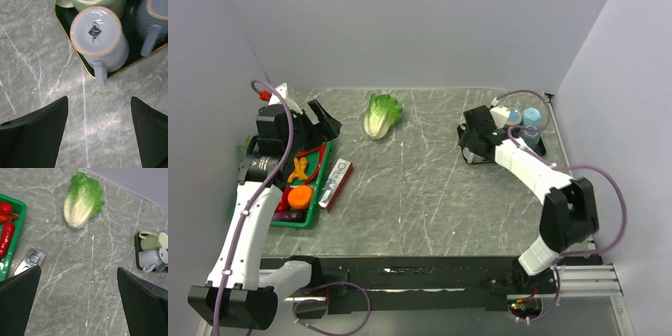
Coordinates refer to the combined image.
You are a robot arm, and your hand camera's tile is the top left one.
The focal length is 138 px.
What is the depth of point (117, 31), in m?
0.17
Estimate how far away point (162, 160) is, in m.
0.07
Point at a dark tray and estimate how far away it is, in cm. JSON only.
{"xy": [87, 67], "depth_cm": 27.3}
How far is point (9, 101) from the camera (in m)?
0.33
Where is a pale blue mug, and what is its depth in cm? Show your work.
Position in the image: (99, 38)
Edge pixels: (82, 54), (121, 29)
Span in pixels = √((121 − 82)² + (54 − 29)²) = 46 px
Actual span ≈ 5.9 cm
Distance = focal length × actual span ÷ span in pixels = 138 × 5.9 ÷ 46 = 17.7 cm
